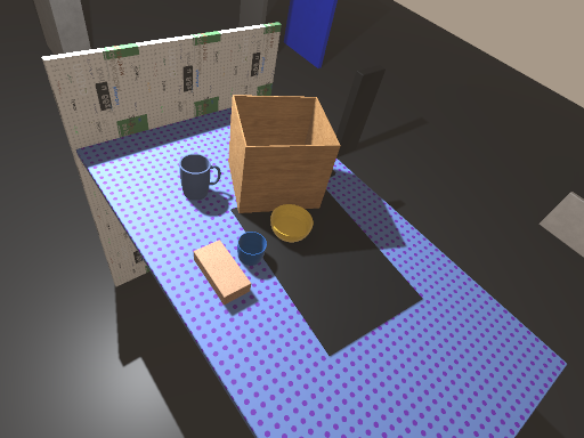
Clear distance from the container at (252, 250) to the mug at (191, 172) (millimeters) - 215 mm
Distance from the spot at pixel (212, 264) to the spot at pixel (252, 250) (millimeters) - 139 mm
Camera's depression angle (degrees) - 48°
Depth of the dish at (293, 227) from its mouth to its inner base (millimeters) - 41 mm
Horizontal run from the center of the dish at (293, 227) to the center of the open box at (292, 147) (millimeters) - 203 mm
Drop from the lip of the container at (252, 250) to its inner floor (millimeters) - 55 mm
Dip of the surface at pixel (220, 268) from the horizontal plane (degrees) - 0°
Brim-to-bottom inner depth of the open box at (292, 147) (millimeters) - 261 mm
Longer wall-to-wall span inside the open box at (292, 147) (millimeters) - 265 mm
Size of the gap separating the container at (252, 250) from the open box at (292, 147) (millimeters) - 123 mm
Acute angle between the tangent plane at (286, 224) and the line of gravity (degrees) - 90°
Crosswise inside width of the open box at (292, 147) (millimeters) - 238 mm
